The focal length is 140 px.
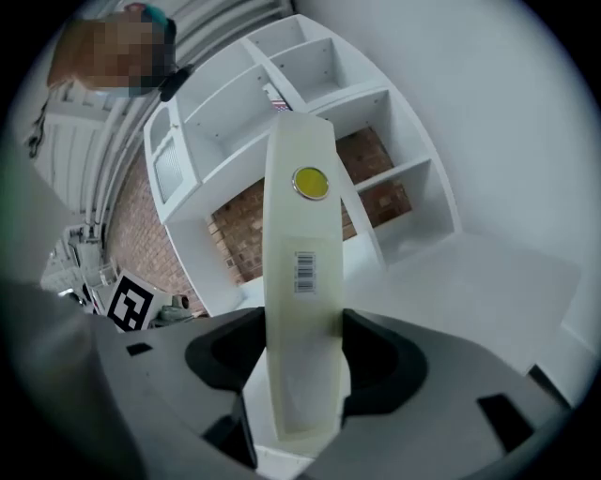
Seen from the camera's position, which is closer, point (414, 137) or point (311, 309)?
point (311, 309)

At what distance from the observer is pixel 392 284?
398 millimetres

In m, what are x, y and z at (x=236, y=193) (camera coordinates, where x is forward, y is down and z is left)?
(0.626, -0.220, 0.320)

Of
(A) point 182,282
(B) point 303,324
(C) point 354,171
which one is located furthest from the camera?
(A) point 182,282

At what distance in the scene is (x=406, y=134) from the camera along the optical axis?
0.332 m

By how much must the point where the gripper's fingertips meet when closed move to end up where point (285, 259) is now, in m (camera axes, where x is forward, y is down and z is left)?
(-0.023, -0.041, 0.004)

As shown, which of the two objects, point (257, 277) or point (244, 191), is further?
point (257, 277)

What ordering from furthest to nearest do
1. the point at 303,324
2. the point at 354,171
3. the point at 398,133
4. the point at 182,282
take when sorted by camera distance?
the point at 182,282 > the point at 354,171 > the point at 398,133 > the point at 303,324

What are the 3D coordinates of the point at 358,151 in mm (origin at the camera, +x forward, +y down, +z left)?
(586, -416, -258)

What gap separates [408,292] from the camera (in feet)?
1.113

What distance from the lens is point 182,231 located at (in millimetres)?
541

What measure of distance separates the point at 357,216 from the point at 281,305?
1.442ft

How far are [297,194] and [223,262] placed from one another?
77.6 cm

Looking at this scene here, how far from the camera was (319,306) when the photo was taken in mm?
84

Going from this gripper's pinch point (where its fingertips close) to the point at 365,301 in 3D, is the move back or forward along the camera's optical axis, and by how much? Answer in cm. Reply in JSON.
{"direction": "forward", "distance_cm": 29.0}

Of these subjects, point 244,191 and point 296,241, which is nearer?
point 296,241

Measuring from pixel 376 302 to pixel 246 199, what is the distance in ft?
2.402

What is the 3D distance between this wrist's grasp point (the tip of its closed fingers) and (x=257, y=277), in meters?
0.743

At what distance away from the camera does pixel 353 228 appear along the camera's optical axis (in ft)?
2.141

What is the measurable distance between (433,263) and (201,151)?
0.950 meters

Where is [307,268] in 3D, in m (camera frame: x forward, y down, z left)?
(0.085, 0.018, -0.003)

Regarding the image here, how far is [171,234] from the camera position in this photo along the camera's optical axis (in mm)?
481

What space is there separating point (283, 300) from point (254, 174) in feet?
1.925

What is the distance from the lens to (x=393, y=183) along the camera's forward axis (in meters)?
0.594

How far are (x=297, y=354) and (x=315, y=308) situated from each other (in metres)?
0.035

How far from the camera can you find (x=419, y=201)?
451 mm

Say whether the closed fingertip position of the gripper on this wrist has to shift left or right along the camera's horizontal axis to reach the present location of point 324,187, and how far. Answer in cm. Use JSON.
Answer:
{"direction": "right", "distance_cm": 2.1}
